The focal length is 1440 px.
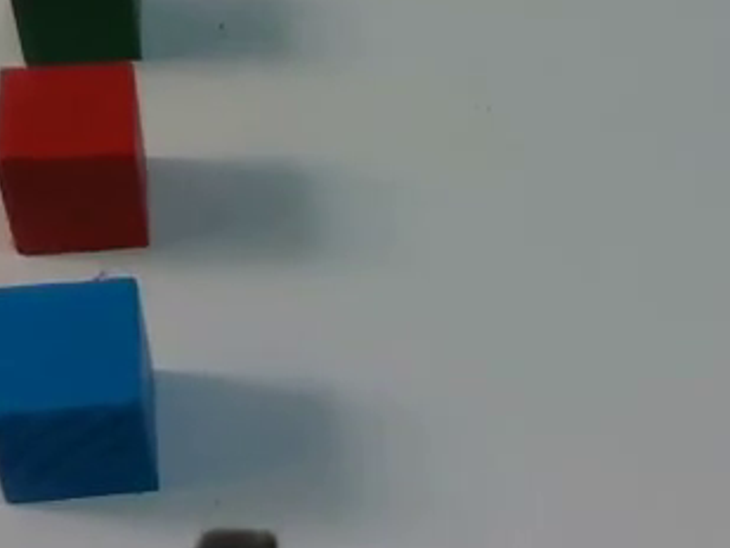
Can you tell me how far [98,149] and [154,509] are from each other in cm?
12.7

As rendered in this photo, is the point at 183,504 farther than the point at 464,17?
No

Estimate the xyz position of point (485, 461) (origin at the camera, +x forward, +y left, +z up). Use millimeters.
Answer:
(471, -39, -61)

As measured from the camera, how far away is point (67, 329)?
43.6 cm

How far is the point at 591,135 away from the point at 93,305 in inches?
9.08

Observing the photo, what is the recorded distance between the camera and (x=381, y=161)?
0.565 m

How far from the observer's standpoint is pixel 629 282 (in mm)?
525

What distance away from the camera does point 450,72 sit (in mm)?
604

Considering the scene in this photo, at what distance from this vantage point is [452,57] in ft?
1.999

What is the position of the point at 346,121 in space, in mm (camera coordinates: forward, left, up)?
(580, 8, 62)

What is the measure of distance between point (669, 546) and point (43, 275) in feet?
0.783

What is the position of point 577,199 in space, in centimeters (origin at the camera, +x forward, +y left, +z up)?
(55.3, -8.2, 2.9)

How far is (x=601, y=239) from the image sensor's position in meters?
0.539

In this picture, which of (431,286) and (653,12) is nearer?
(431,286)

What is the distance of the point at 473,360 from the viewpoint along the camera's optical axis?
0.499 meters

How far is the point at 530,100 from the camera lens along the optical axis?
0.592 metres

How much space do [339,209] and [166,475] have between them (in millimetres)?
134

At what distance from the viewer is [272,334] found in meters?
0.504

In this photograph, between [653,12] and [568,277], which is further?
[653,12]

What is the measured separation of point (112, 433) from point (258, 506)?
56mm

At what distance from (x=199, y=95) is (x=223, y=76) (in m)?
0.015
